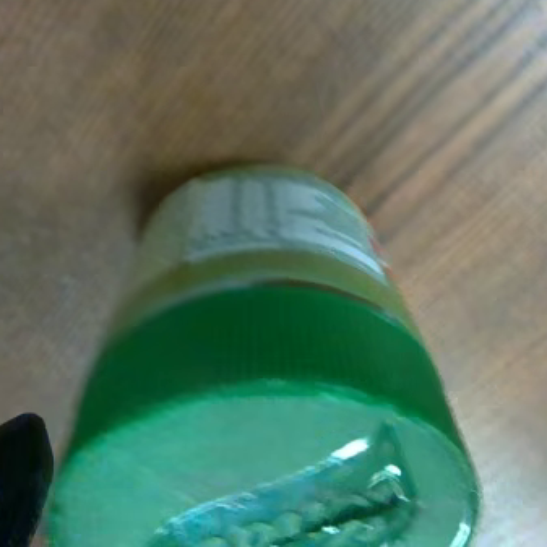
Q: What horizontal-and-vertical displacement aligns the gripper with the green-lidded jar @ column 267, row 434? Answer in a sentence.
A: The end effector points straight at the green-lidded jar @ column 267, row 434 after shifting 0.5 cm to the left and 2.0 cm up.
